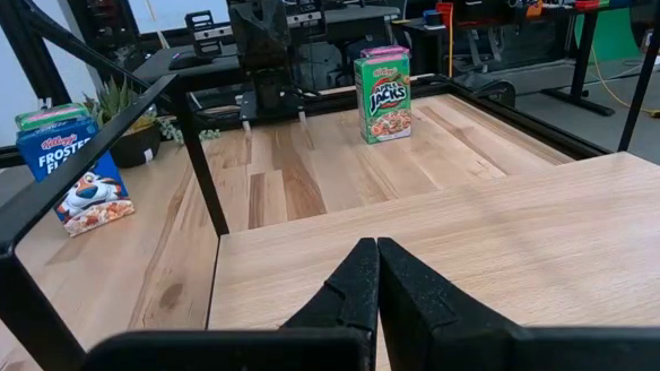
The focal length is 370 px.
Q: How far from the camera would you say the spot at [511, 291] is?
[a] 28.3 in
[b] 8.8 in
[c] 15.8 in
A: [b]
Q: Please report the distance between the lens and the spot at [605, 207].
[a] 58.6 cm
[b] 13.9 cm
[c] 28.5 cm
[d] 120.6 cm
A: [c]
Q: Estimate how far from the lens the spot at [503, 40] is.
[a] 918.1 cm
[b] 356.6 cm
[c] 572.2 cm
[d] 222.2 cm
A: [b]
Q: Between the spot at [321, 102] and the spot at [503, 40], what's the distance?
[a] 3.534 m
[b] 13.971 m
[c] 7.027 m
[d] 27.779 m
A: [a]
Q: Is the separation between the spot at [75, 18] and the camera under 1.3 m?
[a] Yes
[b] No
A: [b]
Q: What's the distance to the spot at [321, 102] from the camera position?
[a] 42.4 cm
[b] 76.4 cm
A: [b]
